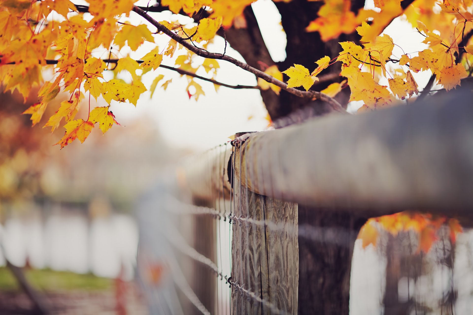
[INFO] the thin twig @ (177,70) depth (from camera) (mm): 861
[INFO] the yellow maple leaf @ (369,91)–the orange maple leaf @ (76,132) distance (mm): 551
